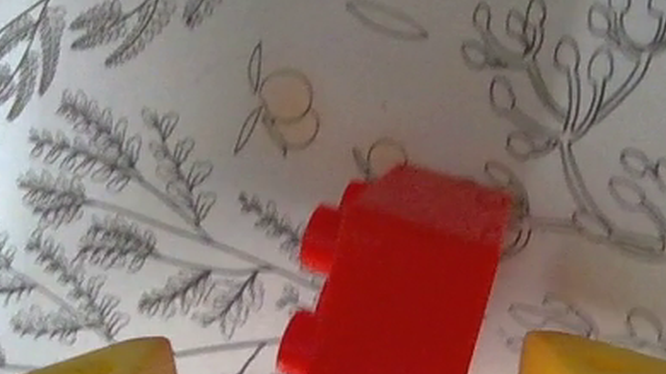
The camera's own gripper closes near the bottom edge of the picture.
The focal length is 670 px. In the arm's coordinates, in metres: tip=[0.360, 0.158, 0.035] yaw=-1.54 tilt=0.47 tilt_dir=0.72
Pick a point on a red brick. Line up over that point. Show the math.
Red brick: pixel (391, 330)
Where the gripper would land: (349, 369)
Error right in the picture ≈ 0.008 m
Error up in the picture ≈ 0.011 m
Picture right, in the arm's axes = (cos(yaw), sin(yaw)) = (cos(-1.54), sin(-1.54)) = (0.031, -1.000)
Picture up, in the arm's axes = (-sin(yaw), cos(yaw)) = (1.000, 0.031)
Move = error right * picture right + error up * picture up = 0.008 * (0.031, -1.000) + 0.011 * (1.000, 0.031) = (0.011, -0.008) m
Goal = tip + move = (0.360, 0.158) + (0.011, -0.008) = (0.371, 0.150) m
Length of the move = sqrt(0.011^2 + (-0.008)^2) = 0.014 m
Lined up before the move (within 0.02 m)? 0.014 < 0.02, so yes
